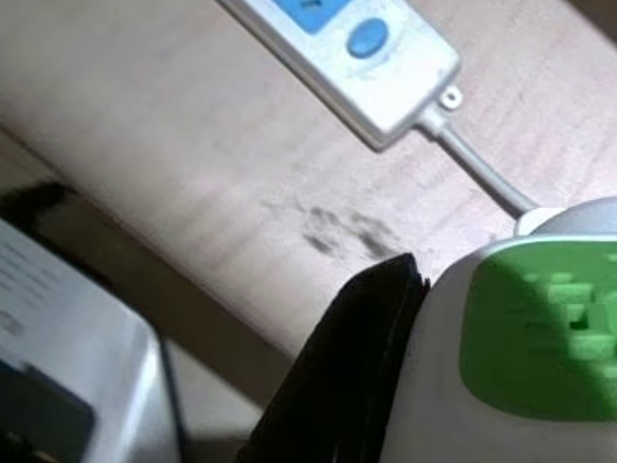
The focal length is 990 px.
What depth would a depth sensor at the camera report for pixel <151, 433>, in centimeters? 101.8
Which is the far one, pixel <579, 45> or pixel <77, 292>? pixel <77, 292>
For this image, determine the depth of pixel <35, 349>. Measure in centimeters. 101.2
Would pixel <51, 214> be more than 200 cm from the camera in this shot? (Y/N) N
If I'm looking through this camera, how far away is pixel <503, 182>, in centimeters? 45.7
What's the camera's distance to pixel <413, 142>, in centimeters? 46.4
